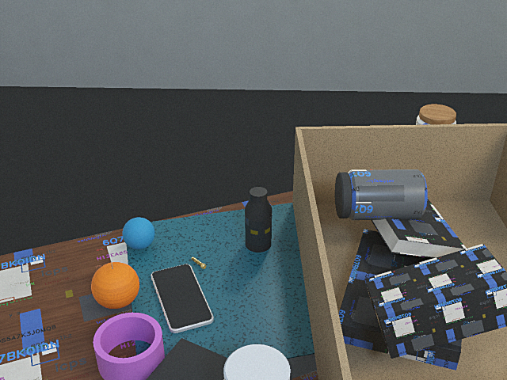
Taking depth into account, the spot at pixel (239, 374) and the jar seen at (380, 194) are 0.364m apart.
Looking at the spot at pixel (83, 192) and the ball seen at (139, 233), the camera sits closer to the ball seen at (139, 233).
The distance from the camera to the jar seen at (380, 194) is 0.920m.
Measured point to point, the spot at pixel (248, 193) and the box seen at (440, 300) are 2.052m apart.
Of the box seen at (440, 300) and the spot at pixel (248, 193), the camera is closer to the box seen at (440, 300).
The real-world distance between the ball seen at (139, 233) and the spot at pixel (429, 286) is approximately 0.500m.
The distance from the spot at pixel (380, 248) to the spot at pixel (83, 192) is 2.046m.
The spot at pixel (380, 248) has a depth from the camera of 1.026m.
